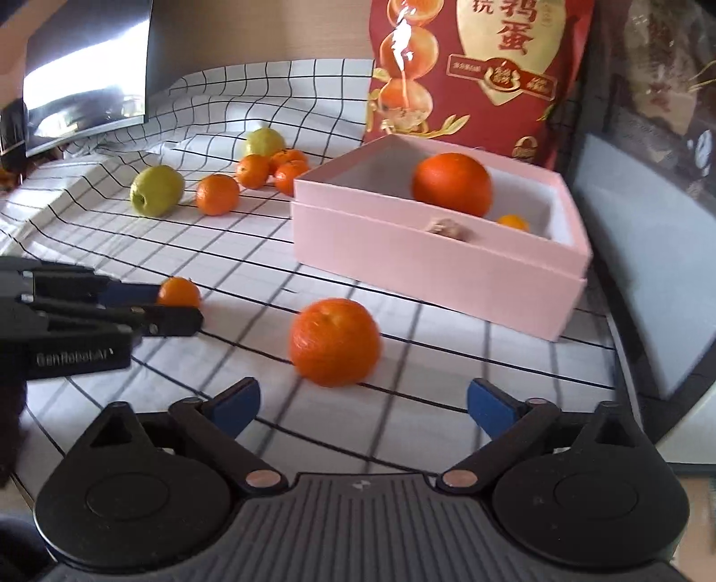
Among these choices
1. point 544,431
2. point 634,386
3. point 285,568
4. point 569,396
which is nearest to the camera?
point 285,568

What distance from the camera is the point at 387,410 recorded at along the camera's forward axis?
15.9 centimetres

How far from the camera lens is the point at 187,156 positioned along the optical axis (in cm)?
45.8

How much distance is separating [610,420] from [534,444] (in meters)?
0.026

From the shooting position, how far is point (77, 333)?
98mm

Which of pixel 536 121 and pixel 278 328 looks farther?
pixel 536 121

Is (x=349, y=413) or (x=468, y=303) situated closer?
(x=349, y=413)

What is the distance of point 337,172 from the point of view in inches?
10.18

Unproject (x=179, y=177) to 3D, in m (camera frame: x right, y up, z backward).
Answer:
(-0.204, 0.138, -0.313)

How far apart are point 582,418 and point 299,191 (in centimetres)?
20.5

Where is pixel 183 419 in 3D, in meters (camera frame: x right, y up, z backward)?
(-0.046, -0.030, -0.073)

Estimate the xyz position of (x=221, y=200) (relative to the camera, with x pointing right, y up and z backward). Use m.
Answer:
(-0.140, 0.100, -0.301)

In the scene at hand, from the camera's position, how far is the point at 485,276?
0.192 metres

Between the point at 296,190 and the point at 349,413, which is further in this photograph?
the point at 296,190

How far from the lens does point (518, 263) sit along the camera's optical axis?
0.583ft

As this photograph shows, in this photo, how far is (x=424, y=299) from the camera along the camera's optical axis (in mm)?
223

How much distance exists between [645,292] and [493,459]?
180 mm

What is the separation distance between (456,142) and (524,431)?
1.110 feet

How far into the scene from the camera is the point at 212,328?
196 mm

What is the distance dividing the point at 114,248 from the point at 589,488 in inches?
15.06

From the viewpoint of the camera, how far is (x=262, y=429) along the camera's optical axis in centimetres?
14.6

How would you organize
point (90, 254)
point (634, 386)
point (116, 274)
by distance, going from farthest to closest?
point (90, 254) → point (116, 274) → point (634, 386)

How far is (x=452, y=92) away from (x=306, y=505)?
379 millimetres
